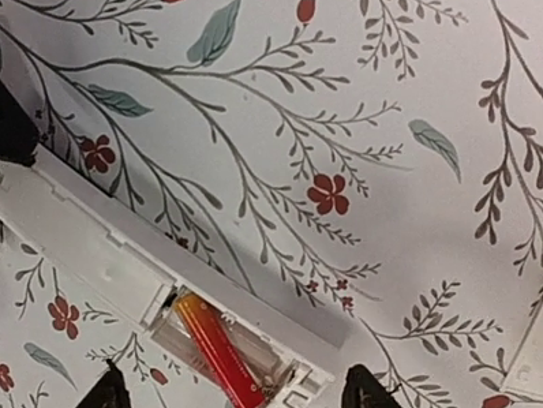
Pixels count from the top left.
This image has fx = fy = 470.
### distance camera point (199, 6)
It's roughly 6.0 in from the lens.

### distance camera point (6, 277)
It's roughly 7.4 in from the lens.

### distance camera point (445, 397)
It's roughly 6.1 in from the lens.

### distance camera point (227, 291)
It's roughly 6.0 in from the lens.

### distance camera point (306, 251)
It's roughly 6.2 in from the lens.

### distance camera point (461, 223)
It's roughly 5.7 in from the lens.

